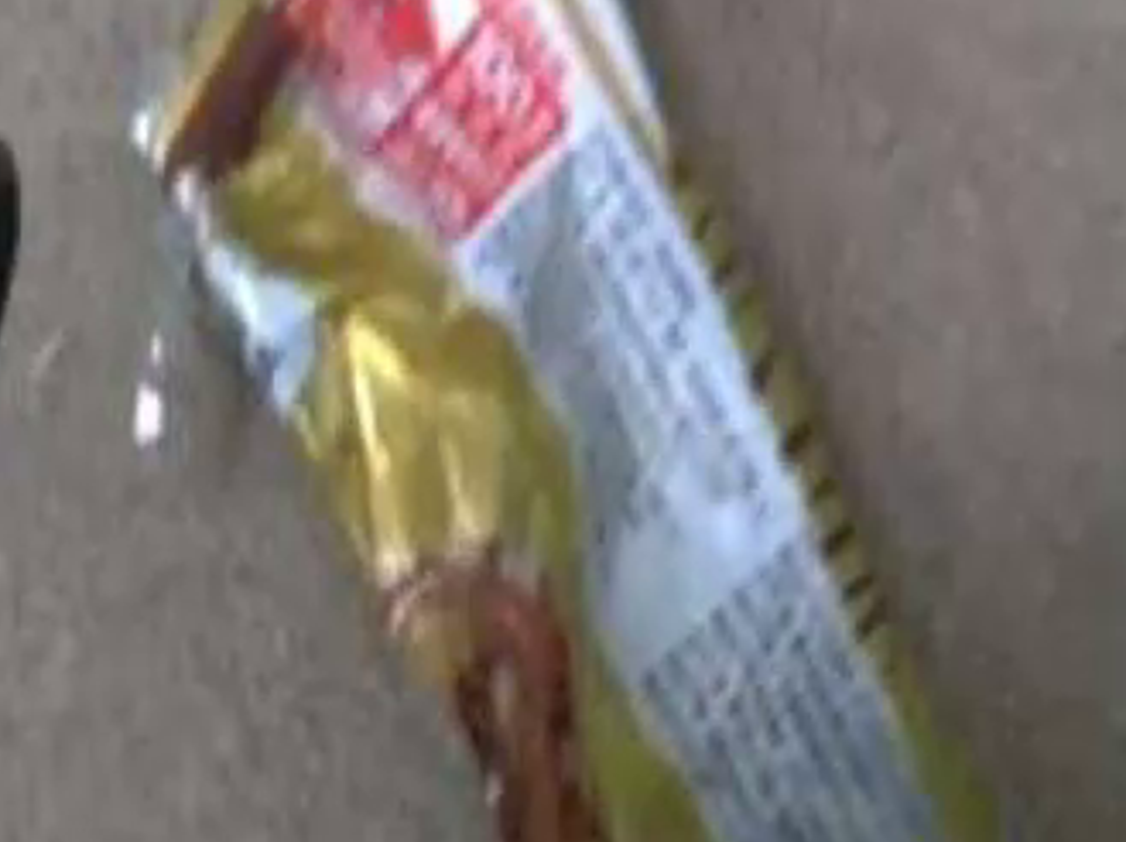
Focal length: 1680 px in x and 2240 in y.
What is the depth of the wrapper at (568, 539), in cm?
17.7
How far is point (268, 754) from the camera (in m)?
0.201
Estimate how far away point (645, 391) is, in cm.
18.5
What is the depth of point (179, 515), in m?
0.207
